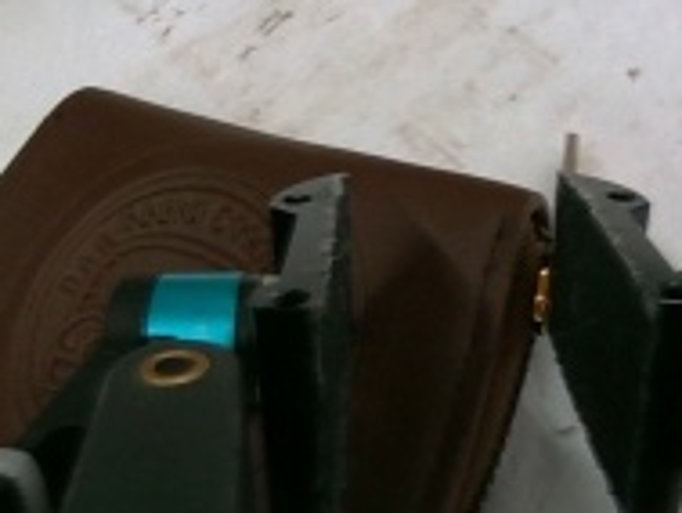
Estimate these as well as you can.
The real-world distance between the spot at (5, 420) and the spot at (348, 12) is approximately 11 cm.
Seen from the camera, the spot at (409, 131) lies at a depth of 15 cm.
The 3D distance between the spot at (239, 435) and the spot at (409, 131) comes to 10 cm.
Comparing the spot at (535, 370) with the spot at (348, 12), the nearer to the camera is the spot at (535, 370).
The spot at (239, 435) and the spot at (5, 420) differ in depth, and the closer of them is the spot at (239, 435).
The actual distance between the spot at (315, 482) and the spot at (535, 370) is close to 5 cm.
